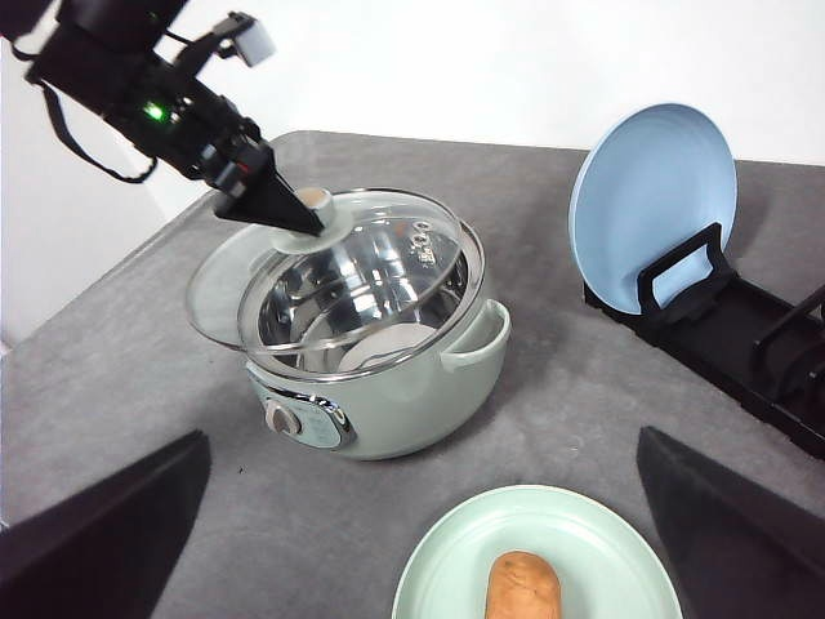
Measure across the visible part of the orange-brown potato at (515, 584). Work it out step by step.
Actual size ≈ 4.8 cm
Edge pixels: (489, 584), (560, 584)
Size in pixels = 560 - 489 = 71 px
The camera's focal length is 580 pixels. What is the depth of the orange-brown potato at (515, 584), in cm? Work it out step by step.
Depth = focal length · actual size / size in pixels = 580 · 4.8 / 71 = 39.2 cm
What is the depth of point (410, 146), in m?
1.00
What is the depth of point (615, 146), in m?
0.54
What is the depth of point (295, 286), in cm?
59.7
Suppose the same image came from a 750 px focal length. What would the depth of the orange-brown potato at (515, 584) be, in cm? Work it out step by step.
Depth = focal length · actual size / size in pixels = 750 · 4.8 / 71 = 50.7 cm
